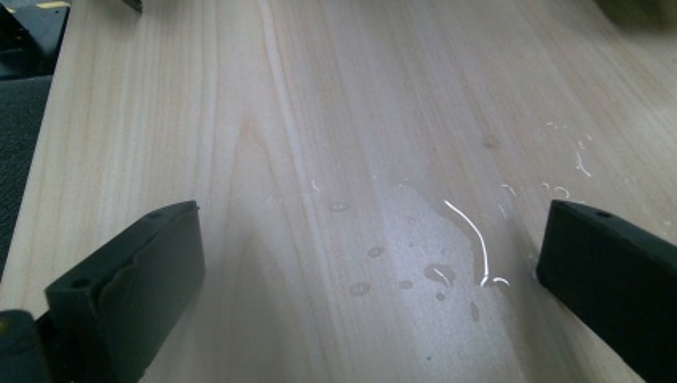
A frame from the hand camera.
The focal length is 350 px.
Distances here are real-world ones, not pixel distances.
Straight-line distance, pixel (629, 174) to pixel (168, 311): 13.8 cm.
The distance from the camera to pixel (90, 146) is 11.8 cm.
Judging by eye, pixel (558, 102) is 12.4 cm from the camera.
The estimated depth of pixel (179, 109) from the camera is 12.5 cm.
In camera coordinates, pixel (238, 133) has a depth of 12.0 cm.
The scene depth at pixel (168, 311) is 7.3 cm.
